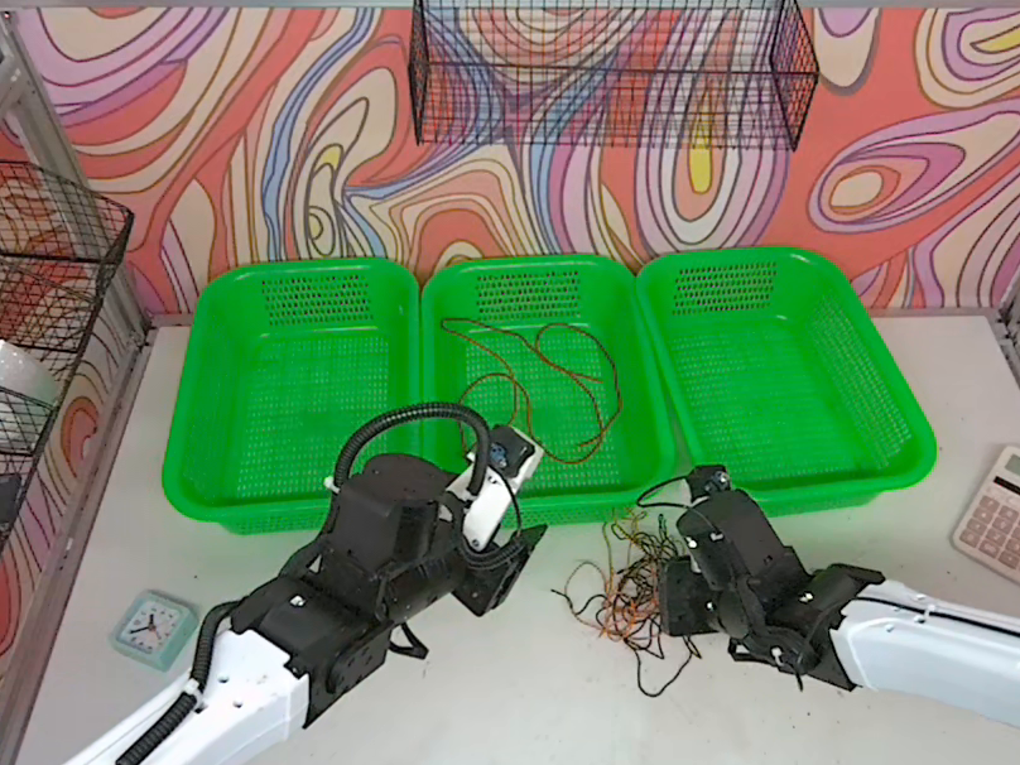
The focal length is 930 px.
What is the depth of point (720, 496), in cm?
74.3
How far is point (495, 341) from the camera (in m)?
1.22
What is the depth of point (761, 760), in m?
0.87
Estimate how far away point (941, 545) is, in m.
1.02
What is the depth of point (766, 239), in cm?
120.1
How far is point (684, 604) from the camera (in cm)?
81.6
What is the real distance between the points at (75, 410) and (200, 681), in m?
0.73
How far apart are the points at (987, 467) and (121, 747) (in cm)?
95.2
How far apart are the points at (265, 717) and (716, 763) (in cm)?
49.0
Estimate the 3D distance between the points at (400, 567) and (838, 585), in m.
0.31
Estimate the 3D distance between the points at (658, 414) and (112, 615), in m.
0.61
